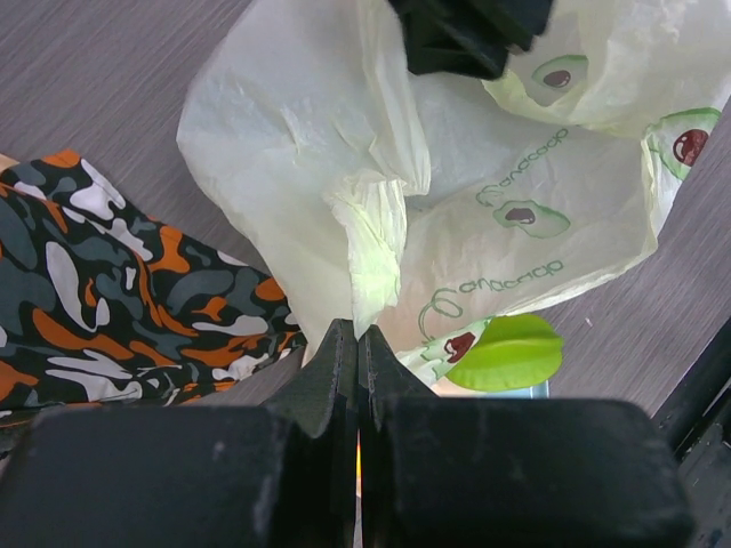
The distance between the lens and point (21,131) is 0.394 metres.
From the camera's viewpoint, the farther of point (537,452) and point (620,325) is point (620,325).
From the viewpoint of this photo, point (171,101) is 0.405 metres away.
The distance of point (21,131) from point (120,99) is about 0.090 metres.
